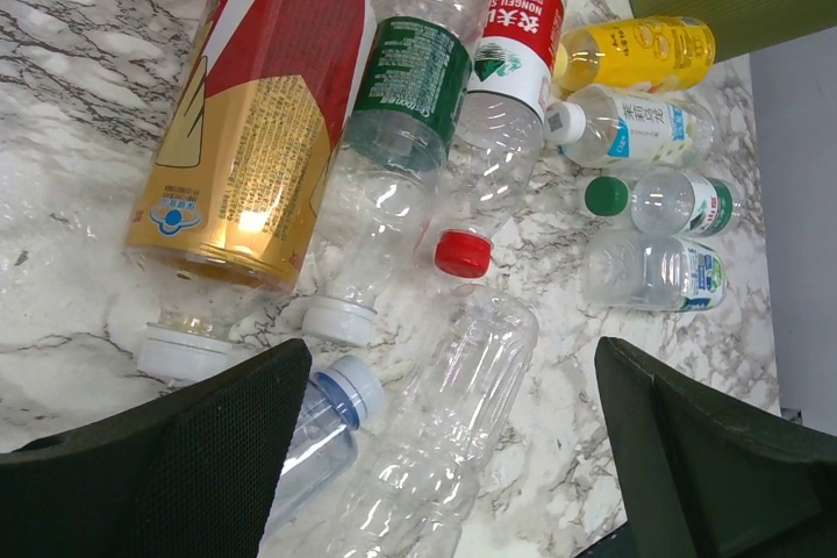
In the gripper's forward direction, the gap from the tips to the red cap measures 115 millimetres.
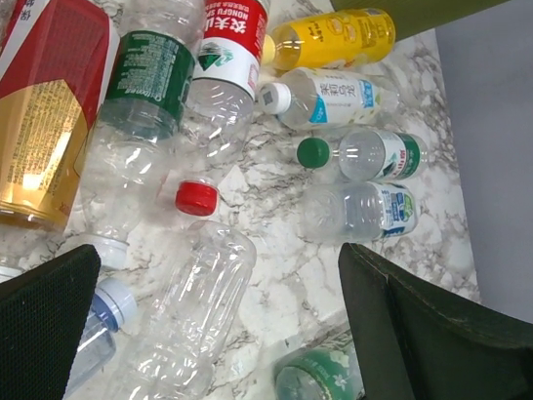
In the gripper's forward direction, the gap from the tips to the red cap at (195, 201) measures 124 millimetres.
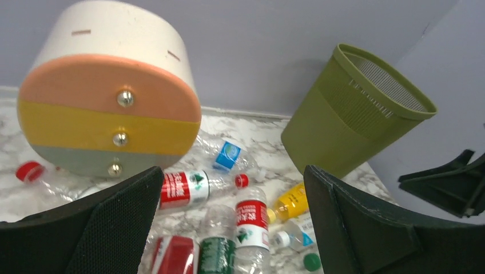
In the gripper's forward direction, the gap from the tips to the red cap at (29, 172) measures 113 millimetres.
